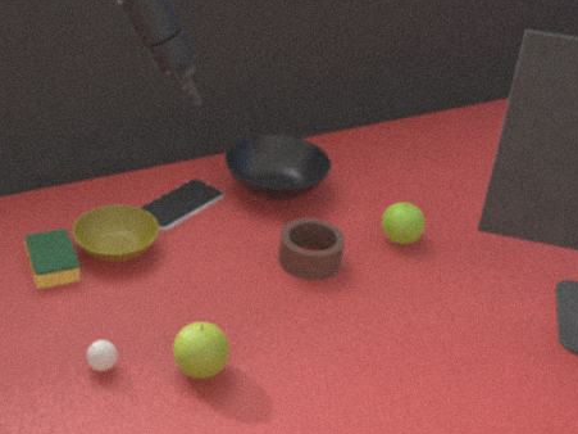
[INFO] farther of the sponge at [51, 258] and the phone at [182, 203]: phone
[INFO] measured depth of the ball at [101, 356] (feet): 4
[INFO] distance from the sponge at [51, 258] to the phone at [182, 203] (feet): 1
[INFO] point [338, 179] depth estimate (feet): 5
[INFO] point [524, 226] z distance from camera (feet): 4
[INFO] point [213, 224] depth (from camera) (feet): 5
[INFO] point [308, 284] camera distance (feet): 4
[INFO] the ball at [101, 356] distance from point [524, 226] (feet): 2
